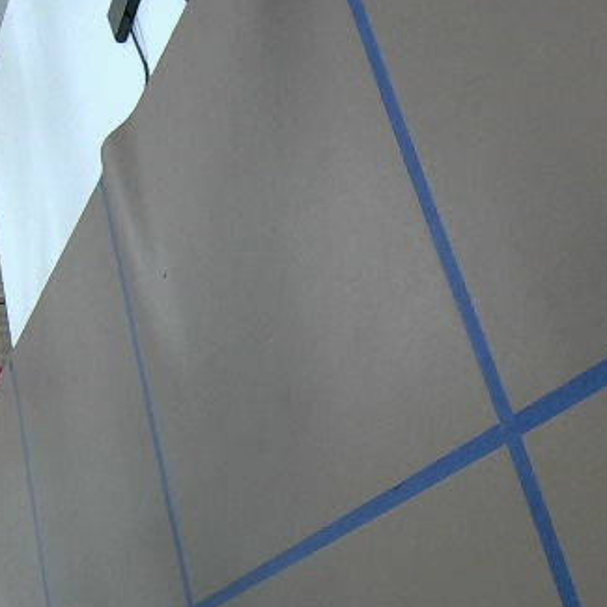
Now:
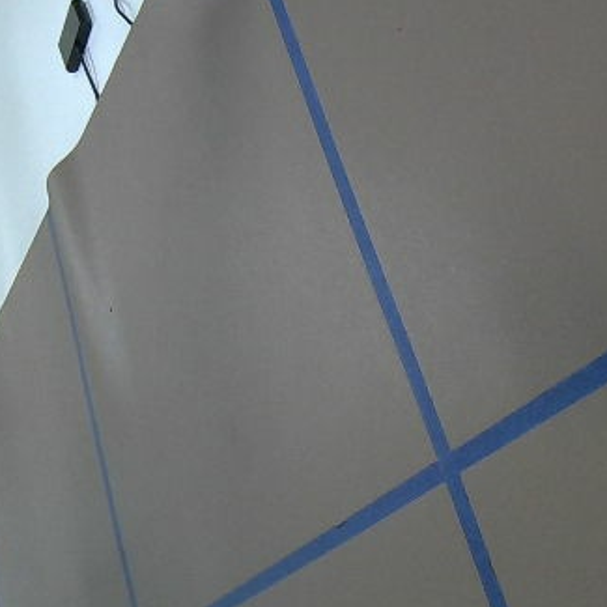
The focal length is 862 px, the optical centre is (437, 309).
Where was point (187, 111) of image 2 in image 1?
[247, 79]
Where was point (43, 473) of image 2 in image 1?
[91, 437]
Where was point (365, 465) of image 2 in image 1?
[424, 429]
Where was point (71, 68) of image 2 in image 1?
[120, 38]
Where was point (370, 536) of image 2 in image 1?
[428, 498]
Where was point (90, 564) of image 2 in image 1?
[138, 526]
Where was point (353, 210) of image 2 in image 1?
[418, 177]
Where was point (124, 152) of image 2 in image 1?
[180, 120]
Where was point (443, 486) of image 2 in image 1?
[504, 448]
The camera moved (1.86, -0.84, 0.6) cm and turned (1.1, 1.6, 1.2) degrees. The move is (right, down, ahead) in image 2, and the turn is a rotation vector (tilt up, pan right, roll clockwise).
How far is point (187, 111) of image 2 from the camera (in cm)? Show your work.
Match in image 1: (247, 79)
Lens distortion: small
Corrected for the turn = (247, 79) rotated by (-1.1, -1.6, -1.2) degrees = (218, 99)
Disparity in x = 218 - 187 = 31 px
Pixels from centre = 218 - 437 = -219 px
Depth = (focal length * move right - pixels from centre * move ahead) / disparity = (862 * 1.86 - (-219) * 0.6) / 31 = (1603.32 - (-131.4)) / 31 = 1734.72 / 31 = 56.0 cm
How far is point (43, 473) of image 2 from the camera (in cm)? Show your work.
Match in image 1: (91, 437)
Lens distortion: small
Corrected for the turn = (91, 437) rotated by (-1.1, -1.6, -1.2) degrees = (65, 463)
Disparity in x = 65 - 43 = 22 px
Pixels from centre = 65 - 437 = -372 px
Depth = (focal length * move right - pixels from centre * move ahead) / disparity = (862 * 1.86 - (-372) * 0.6) / 22 = (1603.32 - (-223.2)) / 22 = 1826.52 / 22 = 83.0 cm
